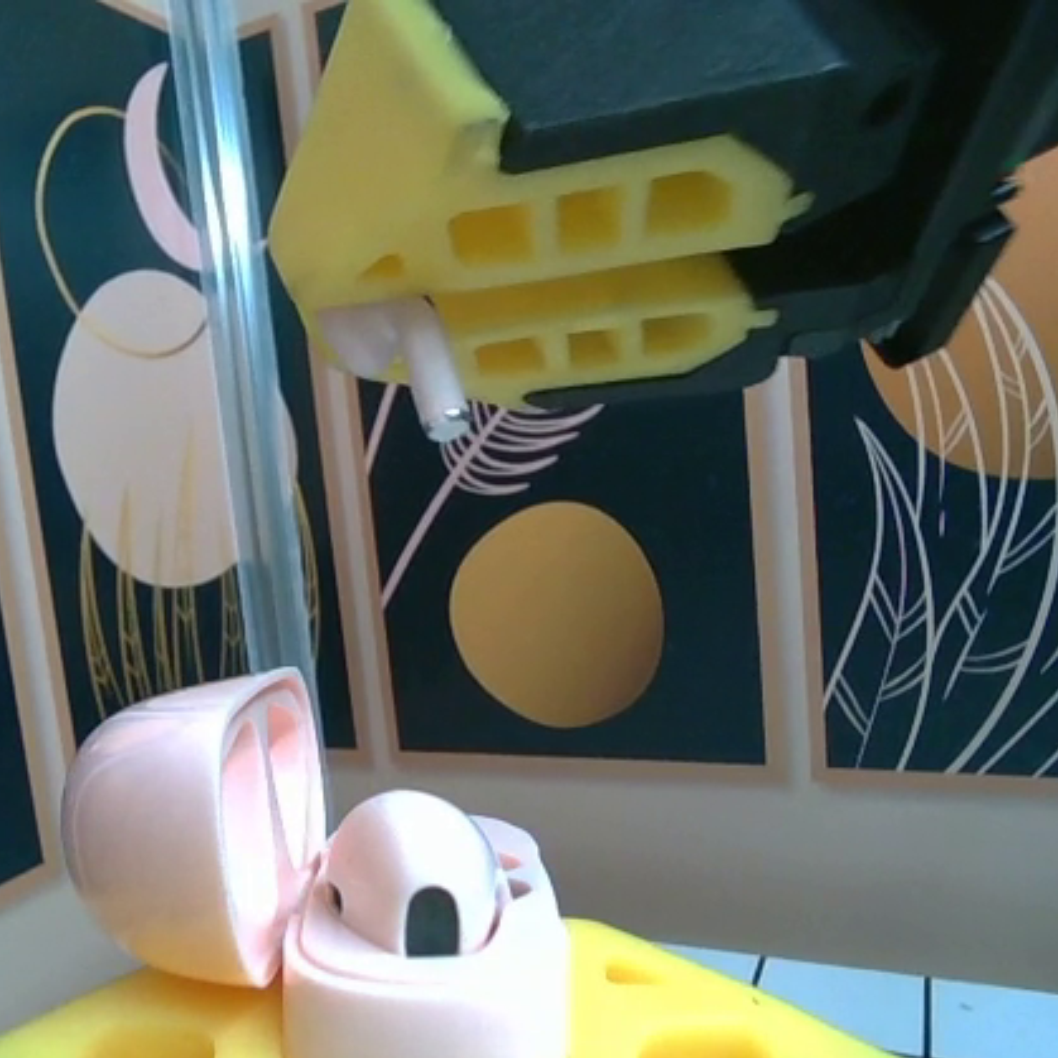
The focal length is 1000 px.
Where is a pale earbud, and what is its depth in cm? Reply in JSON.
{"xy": [415, 882], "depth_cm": 6.8}
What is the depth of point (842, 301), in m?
0.139
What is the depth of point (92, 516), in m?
0.727
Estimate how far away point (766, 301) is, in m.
0.137
